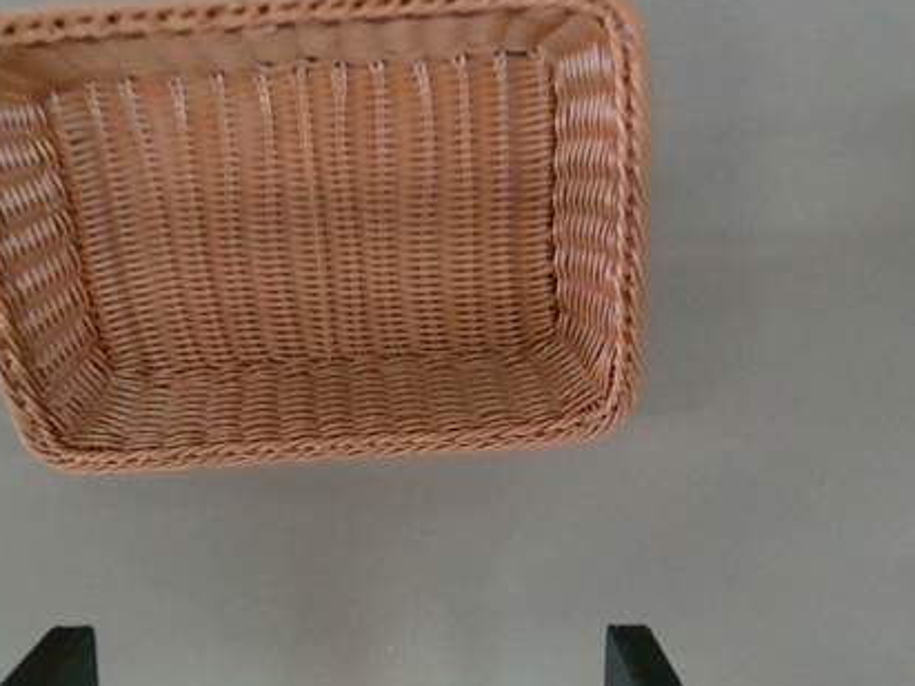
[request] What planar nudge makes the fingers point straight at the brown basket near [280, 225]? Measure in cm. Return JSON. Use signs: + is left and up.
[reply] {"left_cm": 6.3, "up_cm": 8.6}
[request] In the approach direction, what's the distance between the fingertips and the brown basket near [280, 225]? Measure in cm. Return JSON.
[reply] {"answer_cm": 33.5}
